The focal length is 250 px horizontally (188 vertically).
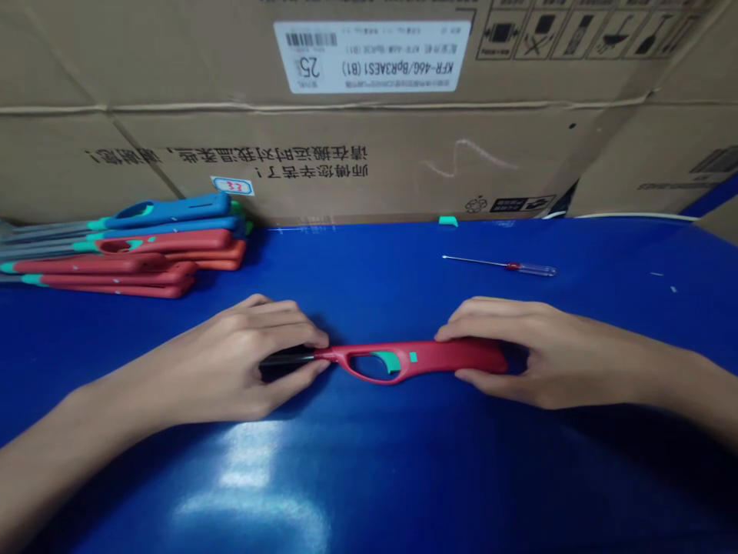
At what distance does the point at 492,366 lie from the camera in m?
0.193

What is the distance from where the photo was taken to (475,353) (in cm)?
19.7

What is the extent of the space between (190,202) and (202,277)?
0.368 feet

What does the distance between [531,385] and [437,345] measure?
0.228 feet

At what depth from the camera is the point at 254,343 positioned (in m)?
0.143

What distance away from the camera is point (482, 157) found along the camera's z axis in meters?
0.277

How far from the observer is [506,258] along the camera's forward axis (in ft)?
1.329

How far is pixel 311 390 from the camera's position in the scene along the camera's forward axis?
190 mm

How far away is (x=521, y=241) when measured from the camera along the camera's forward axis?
15.63 inches

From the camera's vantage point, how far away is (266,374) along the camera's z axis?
17.4 cm

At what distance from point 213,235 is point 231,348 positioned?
0.192 m

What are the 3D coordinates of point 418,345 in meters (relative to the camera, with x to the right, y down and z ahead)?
(0.041, 0.074, 0.200)

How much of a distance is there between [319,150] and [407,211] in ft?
0.480

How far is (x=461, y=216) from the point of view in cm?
36.2

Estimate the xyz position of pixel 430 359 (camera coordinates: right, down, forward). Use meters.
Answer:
(0.049, 0.086, 0.193)

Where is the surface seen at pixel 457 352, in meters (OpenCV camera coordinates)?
(0.072, 0.081, 0.197)
